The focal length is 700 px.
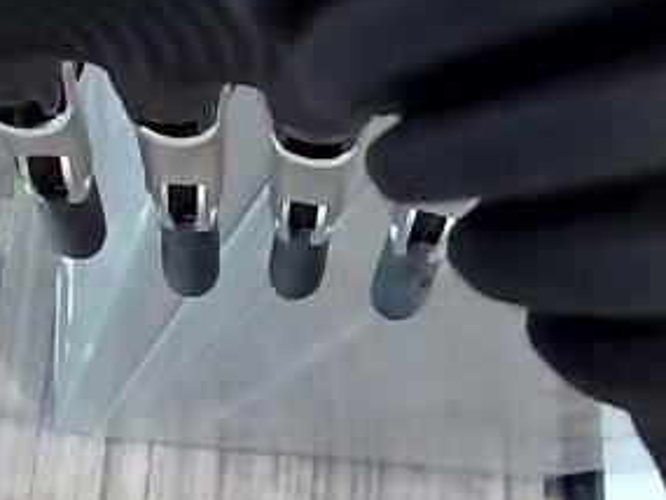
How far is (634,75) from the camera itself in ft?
0.178

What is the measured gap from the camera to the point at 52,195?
0.490ft

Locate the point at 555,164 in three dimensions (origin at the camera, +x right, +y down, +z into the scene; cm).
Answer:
(1.9, -0.7, 6.2)

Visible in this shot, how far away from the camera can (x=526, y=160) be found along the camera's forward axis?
63 millimetres

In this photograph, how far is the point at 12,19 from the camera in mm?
81

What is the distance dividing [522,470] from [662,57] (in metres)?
0.725

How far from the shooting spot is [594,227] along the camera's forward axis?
0.066 m

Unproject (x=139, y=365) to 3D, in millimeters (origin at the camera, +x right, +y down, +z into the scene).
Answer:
(-112, 67, 401)

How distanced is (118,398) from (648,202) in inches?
17.69

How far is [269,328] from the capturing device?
336mm

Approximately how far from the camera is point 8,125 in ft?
0.394

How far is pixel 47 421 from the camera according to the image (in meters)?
0.571

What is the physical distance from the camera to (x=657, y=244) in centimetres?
6.2

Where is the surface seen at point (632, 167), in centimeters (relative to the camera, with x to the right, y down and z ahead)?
(2.4, -0.6, 5.9)

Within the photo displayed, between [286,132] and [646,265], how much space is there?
0.079m
